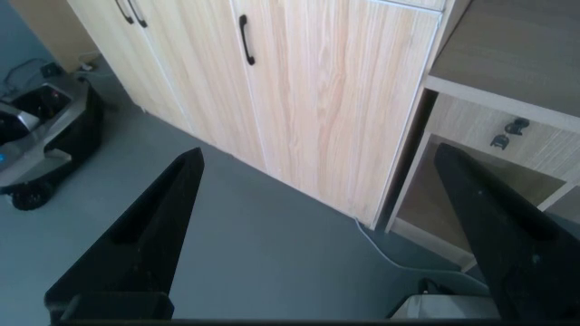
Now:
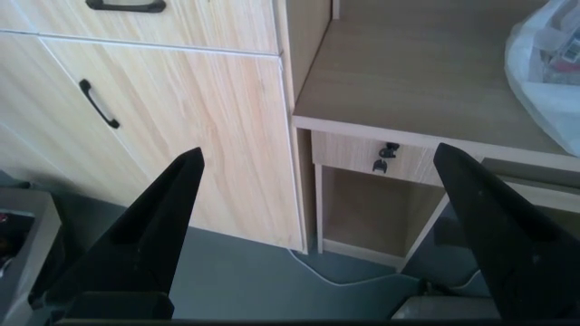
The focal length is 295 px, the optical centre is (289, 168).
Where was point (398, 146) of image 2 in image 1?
[528, 123]
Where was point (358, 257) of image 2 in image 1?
[424, 245]
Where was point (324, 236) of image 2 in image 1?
[398, 215]
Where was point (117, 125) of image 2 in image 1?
[253, 62]
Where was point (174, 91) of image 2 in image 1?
[321, 36]
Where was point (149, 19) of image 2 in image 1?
out of view
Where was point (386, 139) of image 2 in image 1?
[520, 113]
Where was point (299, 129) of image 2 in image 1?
[426, 91]
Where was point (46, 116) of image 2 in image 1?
[192, 46]
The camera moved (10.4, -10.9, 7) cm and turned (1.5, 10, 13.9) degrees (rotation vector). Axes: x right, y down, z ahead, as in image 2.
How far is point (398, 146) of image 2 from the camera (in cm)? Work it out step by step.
Match in image 1: (528, 123)
Lens distortion: small
Corrected for the turn = (528, 123) rotated by (-1.5, -10, -13.9) degrees = (438, 91)
Parallax in y = 91 - 146 = -55 px
Pixels from centre = 91 - 168 = -77 px
Depth = (focal length * move down - pixels from centre * move ahead) / parallax = (295 * (-10.9) - (-77) * 7) / (-55) = (-3215.5 - (-539)) / (-55) = -2676.5 / (-55) = 48.7 cm
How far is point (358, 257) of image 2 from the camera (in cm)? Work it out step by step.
Match in image 1: (424, 245)
Lens distortion: small
Corrected for the turn = (424, 245) rotated by (-1.5, -10, -13.9) degrees = (381, 221)
Parallax in y = 221 - 257 = -36 px
Pixels from centre = 221 - 168 = 53 px
Depth = (focal length * move down - pixels from centre * move ahead) / parallax = (295 * (-10.9) - 53 * 7) / (-36) = (-3215.5 - 371) / (-36) = -3586.5 / (-36) = 99.6 cm
